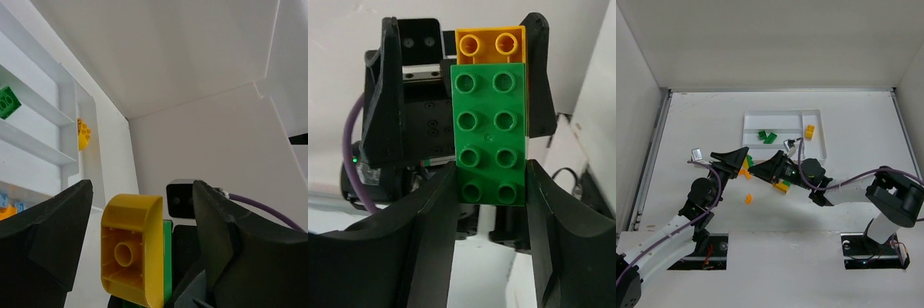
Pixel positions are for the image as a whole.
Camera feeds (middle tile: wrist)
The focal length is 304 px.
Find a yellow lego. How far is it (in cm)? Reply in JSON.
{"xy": [490, 44], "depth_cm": 13.4}
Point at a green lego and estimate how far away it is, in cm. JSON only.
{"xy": [490, 132], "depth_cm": 13.0}
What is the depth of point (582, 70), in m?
0.648
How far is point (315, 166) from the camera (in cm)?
68.1
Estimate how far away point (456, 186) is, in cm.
12.6
